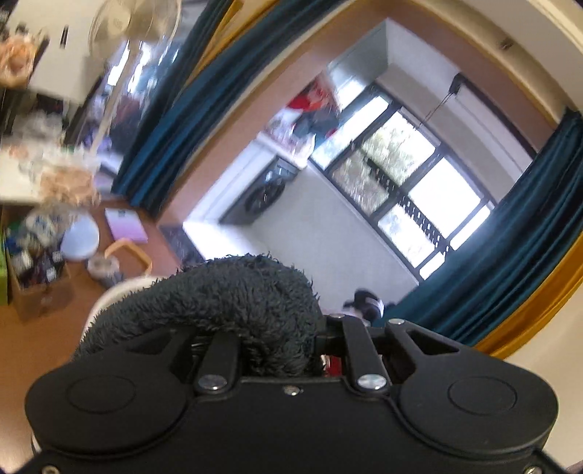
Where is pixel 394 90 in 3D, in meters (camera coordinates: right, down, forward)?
(0.918, -1.315, 2.067)

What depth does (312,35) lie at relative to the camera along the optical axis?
114.5 centimetres

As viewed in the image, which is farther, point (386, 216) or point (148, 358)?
point (386, 216)

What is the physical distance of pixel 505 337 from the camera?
1010 mm

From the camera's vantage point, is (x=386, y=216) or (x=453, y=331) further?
(x=386, y=216)

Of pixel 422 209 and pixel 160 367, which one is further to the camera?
pixel 422 209

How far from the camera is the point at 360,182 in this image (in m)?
2.254

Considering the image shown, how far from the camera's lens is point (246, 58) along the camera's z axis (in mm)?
1156

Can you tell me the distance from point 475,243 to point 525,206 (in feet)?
0.990

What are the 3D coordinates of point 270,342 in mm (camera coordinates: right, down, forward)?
(-7, 34, 83)

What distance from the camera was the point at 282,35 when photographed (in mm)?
1115

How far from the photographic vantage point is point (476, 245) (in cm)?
97.9

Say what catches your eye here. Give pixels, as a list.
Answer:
- dark charcoal fleecy cloth (233, 291)
- washing machine (258, 197)
- barred window (407, 175)
- cluttered cardboard box (32, 270)
- fan (134, 21)

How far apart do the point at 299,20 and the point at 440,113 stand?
5.117ft

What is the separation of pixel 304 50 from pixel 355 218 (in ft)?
4.733

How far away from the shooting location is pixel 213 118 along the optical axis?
1317mm

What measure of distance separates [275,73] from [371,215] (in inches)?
56.59

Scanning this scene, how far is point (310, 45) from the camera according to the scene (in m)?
1.156
